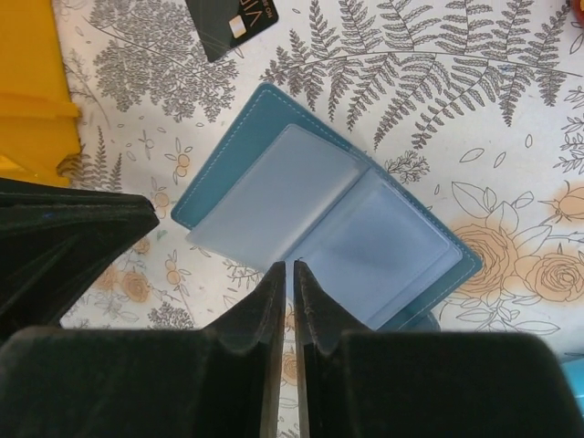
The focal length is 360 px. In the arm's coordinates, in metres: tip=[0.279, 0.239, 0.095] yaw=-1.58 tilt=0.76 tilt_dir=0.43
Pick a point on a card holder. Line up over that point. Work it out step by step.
Card holder: pixel (285, 191)
Spot straight below the gripper: (333, 235)
Gap right in the picture ≈ -0.025 m
Gap up in the picture ≈ 0.027 m
Picture right, in the arm's axes = (cos(yaw), sin(yaw)) = (cos(-1.58), sin(-1.58)) = (-0.009, -1.000)
Picture up, in the arm's axes = (-sin(yaw), cos(yaw)) = (1.000, -0.009)
Move = gap right * picture right + gap up * picture up = -0.025 * (-0.009, -1.000) + 0.027 * (1.000, -0.009) = (0.027, 0.025) m
Target = tip + move = (0.279, 0.239) + (0.027, 0.025) = (0.306, 0.264) m
Distance to move = sqrt(0.027^2 + 0.025^2) = 0.037 m
Lined up before moving (within 0.02 m)? 0.037 >= 0.02, so no
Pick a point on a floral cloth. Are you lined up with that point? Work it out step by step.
Floral cloth: pixel (459, 93)
Spot straight below the gripper: (333, 235)
Gap right in the picture ≈ 0.063 m
Gap up in the picture ≈ 0.079 m
Picture right, in the arm's axes = (cos(yaw), sin(yaw)) = (cos(-1.58), sin(-1.58)) = (-0.009, -1.000)
Picture up, in the arm's axes = (-sin(yaw), cos(yaw)) = (1.000, -0.009)
Move = gap right * picture right + gap up * picture up = 0.063 * (-0.009, -1.000) + 0.079 * (1.000, -0.009) = (0.078, -0.064) m
Target = tip + move = (0.279, 0.239) + (0.078, -0.064) = (0.357, 0.175) m
Distance to move = sqrt(0.078^2 + (-0.064)^2) = 0.101 m
Lined up (within 0.02 m)? 0.101 >= 0.02, so no
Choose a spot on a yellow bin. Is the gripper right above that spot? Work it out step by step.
Yellow bin: pixel (39, 136)
Spot straight below the gripper: (333, 235)
Gap right in the picture ≈ -0.207 m
Gap up in the picture ≈ 0.060 m
Picture right, in the arm's axes = (cos(yaw), sin(yaw)) = (cos(-1.58), sin(-1.58)) = (-0.009, -1.000)
Picture up, in the arm's axes = (-sin(yaw), cos(yaw)) = (1.000, -0.009)
Move = gap right * picture right + gap up * picture up = -0.207 * (-0.009, -1.000) + 0.060 * (1.000, -0.009) = (0.062, 0.206) m
Target = tip + move = (0.279, 0.239) + (0.062, 0.206) = (0.341, 0.445) m
Distance to move = sqrt(0.062^2 + 0.206^2) = 0.215 m
Lined up (within 0.02 m)? 0.215 >= 0.02, so no
